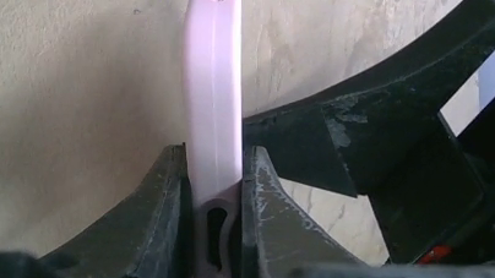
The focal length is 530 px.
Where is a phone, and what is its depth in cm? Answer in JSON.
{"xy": [212, 14], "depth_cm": 10.8}
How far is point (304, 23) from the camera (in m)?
0.287
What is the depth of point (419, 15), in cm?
43.2
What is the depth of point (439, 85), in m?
0.199
